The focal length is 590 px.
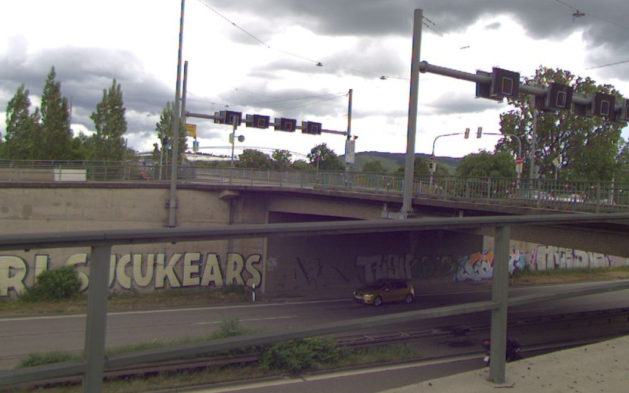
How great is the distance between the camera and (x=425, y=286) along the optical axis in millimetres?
43755

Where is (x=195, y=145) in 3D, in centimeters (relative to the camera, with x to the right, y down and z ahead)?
(-1118, -459, 5415)

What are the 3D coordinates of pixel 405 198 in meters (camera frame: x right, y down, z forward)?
(3.86, 0.07, 25.43)

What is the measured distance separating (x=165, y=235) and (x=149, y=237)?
967mm

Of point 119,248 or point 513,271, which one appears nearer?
point 119,248

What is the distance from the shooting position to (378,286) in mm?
37588

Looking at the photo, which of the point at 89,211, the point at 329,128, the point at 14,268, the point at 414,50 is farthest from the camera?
the point at 329,128

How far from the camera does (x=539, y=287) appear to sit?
4621 centimetres

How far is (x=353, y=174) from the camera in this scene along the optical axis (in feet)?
95.2

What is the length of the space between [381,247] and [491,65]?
19619 millimetres

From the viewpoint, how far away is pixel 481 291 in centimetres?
4281

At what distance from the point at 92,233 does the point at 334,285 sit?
16.8 m

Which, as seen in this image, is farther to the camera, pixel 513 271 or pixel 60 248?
pixel 513 271

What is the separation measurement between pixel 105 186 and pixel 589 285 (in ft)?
126

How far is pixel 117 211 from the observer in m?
33.2

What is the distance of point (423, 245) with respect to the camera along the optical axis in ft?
154

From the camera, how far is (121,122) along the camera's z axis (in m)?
44.0

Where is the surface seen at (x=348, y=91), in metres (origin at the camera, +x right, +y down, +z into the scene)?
(3.67, -11.08, 64.23)

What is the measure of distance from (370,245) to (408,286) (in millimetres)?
6161

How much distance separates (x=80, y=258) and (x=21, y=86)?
1581cm

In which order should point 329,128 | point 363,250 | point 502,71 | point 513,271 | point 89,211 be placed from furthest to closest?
point 329,128 → point 513,271 → point 363,250 → point 89,211 → point 502,71

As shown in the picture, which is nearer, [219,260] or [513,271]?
[219,260]

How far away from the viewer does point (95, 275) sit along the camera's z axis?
32607 millimetres
